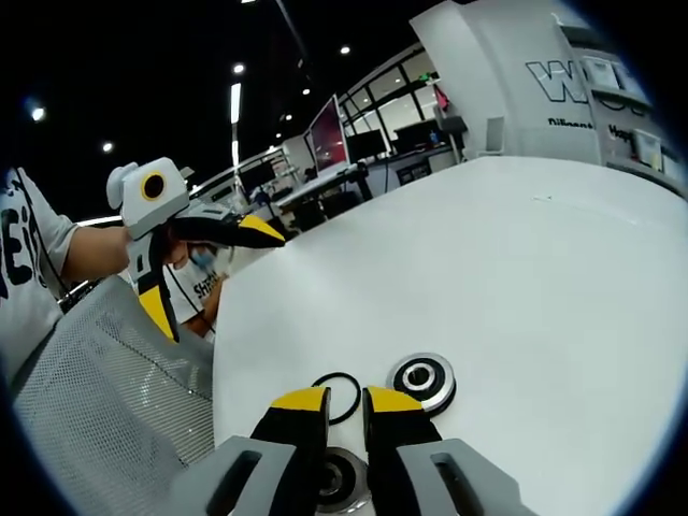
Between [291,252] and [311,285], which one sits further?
[291,252]

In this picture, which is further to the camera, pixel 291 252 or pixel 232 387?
pixel 291 252

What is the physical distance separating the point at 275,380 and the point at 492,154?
2303 mm

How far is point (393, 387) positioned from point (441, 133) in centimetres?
267.4

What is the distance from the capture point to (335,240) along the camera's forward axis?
1.478 feet

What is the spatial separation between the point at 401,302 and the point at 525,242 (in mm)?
179

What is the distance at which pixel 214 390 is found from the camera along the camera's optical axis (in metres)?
0.19

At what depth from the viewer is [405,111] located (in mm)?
2977

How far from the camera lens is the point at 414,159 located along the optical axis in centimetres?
189.5

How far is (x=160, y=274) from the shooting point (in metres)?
0.14

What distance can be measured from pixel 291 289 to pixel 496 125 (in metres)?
2.31

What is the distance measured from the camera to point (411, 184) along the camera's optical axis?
0.69m

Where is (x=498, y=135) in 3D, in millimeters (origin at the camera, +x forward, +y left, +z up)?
(1457, -1393, 1259)

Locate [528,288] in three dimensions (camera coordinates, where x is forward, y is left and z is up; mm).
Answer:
(159, -166, -14)

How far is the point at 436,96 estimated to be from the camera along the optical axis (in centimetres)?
167.0

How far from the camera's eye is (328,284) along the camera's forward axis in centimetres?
30.3

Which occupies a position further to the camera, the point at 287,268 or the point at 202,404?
the point at 287,268
